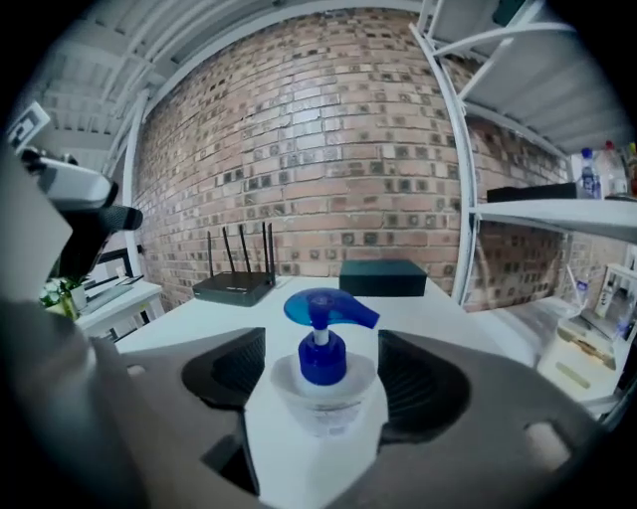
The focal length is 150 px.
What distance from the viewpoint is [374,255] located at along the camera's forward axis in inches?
20.38

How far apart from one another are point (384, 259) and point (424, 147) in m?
0.430

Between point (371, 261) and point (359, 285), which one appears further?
point (371, 261)

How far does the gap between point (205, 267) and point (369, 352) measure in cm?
87.7

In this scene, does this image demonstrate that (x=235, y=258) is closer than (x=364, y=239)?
No

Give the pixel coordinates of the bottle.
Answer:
[323,393]

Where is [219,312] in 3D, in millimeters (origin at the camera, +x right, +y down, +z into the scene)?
(-267, 154, 346)

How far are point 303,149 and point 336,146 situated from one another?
0.125 meters

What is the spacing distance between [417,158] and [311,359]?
24.47 inches

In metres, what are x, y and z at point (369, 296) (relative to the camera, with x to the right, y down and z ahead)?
(0.139, 0.115, 0.397)

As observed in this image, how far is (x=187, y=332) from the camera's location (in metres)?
0.256

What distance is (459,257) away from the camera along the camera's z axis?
41.2 centimetres

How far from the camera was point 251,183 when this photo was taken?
560 mm

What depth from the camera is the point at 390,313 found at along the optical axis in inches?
12.53

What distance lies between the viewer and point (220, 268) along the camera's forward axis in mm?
693

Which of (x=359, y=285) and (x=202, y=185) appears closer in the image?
(x=359, y=285)

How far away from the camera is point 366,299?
0.386 meters

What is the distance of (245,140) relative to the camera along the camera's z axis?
1.720ft
